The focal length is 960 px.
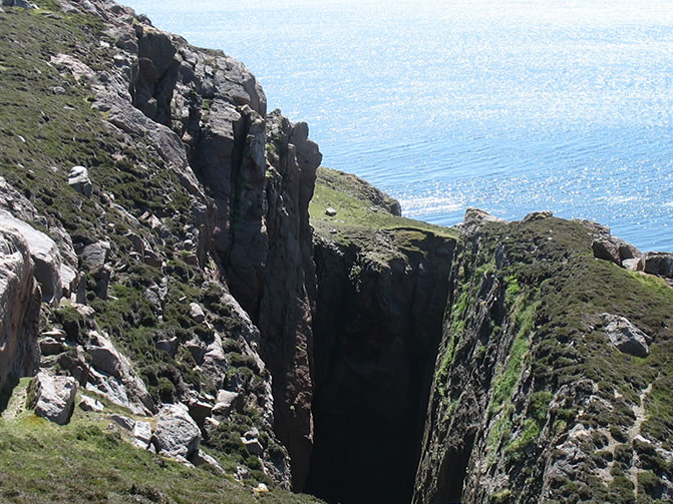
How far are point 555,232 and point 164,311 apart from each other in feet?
83.3

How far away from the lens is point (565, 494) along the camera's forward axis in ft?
99.6

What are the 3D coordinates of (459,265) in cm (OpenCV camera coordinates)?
(842, 89, 6486)

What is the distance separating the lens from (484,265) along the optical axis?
5826 cm

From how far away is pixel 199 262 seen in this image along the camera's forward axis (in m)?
49.9

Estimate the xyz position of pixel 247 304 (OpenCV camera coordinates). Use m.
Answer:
(-5.28, 3.11, 57.50)

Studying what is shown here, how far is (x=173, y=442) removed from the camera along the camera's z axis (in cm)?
2890

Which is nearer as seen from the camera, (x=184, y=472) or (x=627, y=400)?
(x=184, y=472)

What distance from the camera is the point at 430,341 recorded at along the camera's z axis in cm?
6890

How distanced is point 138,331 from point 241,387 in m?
5.62

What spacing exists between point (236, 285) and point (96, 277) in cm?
1803

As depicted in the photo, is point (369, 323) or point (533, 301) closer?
point (533, 301)

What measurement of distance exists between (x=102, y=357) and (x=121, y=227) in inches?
509

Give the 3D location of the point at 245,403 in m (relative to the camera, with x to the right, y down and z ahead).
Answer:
(-3.83, 6.39, 40.74)

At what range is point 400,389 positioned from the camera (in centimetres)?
6680

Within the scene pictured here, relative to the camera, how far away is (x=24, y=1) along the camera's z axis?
6966 centimetres

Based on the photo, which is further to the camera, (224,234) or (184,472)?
(224,234)

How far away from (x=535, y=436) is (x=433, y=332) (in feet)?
109

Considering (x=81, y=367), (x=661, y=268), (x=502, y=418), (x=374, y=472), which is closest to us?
(x=81, y=367)

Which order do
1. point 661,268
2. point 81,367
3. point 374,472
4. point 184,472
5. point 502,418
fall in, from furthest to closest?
1. point 374,472
2. point 661,268
3. point 502,418
4. point 81,367
5. point 184,472

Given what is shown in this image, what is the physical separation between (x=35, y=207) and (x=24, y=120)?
1106 centimetres

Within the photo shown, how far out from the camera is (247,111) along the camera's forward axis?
6226 centimetres

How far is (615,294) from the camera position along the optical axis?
44.5 metres
